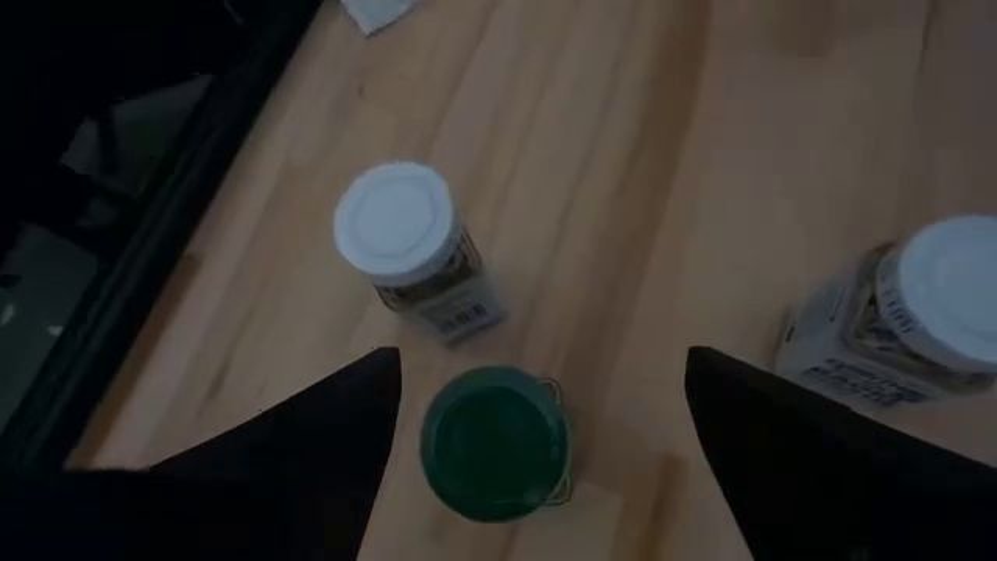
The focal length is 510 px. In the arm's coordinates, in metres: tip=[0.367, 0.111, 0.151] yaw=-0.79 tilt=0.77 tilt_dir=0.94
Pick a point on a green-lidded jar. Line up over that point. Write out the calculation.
Green-lidded jar: at (496, 440)
Where the gripper would land: (559, 407)
Offset right in the picture: about -0.018 m
Offset up in the picture: about -0.009 m
Picture right, in the arm's axes = (cos(yaw), sin(yaw)) = (cos(-0.79), sin(-0.79)) = (0.704, -0.710)
Picture up, in the arm's axes = (-sin(yaw), cos(yaw)) = (0.710, 0.704)
Move = offset right * picture right + offset up * picture up = -0.018 * (0.704, -0.710) + (-0.009) * (0.710, 0.704) = (-0.019, 0.006) m
New position = tip + move = (0.367, 0.111) + (-0.019, 0.006) = (0.348, 0.117) m
Length of the move = sqrt((-0.019)^2 + 0.006^2) = 0.01992 m
Lined up to begin with (within 0.02 m)? 0.01992 < 0.02, so yes
